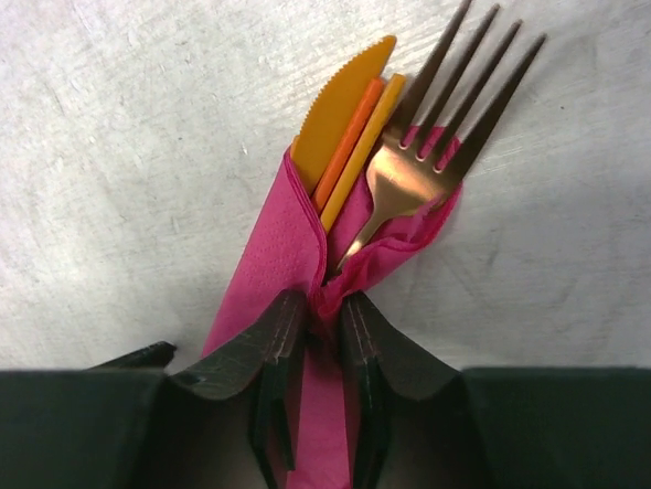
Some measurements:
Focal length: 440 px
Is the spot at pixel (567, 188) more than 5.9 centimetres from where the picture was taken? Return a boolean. True
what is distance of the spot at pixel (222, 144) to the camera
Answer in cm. About 15.3 centimetres
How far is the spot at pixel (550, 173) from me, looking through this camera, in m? About 0.115 metres
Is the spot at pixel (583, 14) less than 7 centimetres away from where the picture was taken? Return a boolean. False
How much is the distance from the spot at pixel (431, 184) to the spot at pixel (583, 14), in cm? About 5.4 centimetres
